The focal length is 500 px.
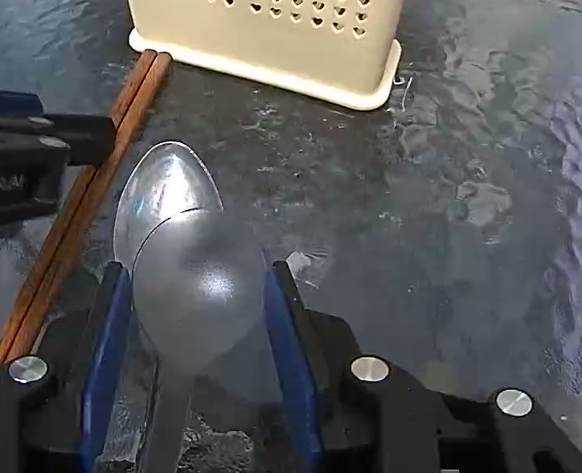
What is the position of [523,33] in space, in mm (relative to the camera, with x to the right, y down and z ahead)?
(155, -119, 273)

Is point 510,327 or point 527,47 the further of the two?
point 527,47

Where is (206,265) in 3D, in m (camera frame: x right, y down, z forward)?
(-0.022, 0.008, 0.130)

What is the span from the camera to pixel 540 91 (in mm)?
239

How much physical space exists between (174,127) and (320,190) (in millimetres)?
68

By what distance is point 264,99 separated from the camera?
21.7 cm

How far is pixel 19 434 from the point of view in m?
0.062

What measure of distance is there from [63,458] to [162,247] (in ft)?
0.244

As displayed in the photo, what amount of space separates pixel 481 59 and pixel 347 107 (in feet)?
0.314

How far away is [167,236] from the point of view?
13.3cm

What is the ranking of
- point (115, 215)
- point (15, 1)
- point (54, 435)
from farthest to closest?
point (15, 1), point (115, 215), point (54, 435)

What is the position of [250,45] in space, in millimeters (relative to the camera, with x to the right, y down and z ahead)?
(-17, -85, 210)

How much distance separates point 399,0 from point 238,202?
0.100m

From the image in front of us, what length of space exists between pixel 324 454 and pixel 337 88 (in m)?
0.173

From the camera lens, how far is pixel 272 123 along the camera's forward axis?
209mm

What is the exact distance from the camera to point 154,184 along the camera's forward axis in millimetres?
155

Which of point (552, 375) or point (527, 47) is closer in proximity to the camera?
point (552, 375)

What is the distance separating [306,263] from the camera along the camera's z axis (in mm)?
173

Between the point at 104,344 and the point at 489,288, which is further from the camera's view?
the point at 489,288

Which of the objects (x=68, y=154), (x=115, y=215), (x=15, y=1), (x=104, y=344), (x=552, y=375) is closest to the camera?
(x=104, y=344)

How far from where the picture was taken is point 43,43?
0.236m

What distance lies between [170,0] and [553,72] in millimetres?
218

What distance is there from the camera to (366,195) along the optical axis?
191 mm
